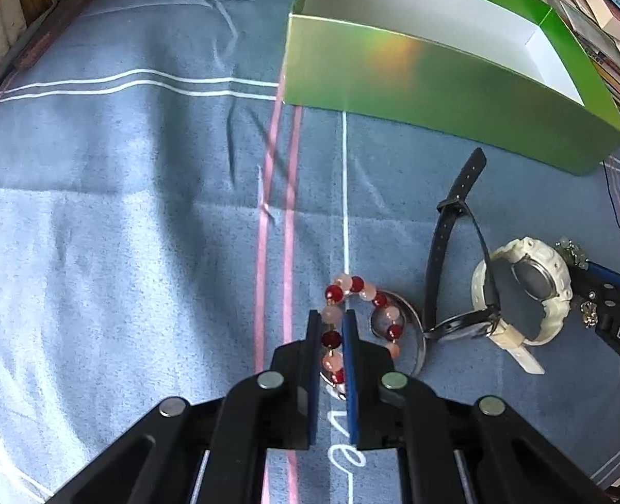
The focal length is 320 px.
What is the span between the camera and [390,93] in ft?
0.574

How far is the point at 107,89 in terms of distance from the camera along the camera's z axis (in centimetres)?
19.0

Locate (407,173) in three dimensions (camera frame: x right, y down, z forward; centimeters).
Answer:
(6.2, -5.0, 19.1)

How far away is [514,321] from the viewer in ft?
0.553

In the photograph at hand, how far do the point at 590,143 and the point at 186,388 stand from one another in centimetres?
32.5

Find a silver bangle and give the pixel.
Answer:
(413, 319)

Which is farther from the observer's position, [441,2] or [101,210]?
[441,2]

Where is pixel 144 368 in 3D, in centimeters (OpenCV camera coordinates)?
(-8.8, 6.1, 14.3)

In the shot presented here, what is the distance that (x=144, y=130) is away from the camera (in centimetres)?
17.9

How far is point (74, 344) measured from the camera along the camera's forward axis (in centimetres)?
14.1

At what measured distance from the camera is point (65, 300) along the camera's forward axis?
0.147 m

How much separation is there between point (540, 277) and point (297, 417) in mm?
158

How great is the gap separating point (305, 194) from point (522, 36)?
1.162 ft

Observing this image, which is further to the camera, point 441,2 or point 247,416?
point 441,2

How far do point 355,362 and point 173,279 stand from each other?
0.364 ft

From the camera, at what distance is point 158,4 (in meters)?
0.227

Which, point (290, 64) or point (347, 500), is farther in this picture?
point (290, 64)

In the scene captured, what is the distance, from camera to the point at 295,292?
6.43 inches
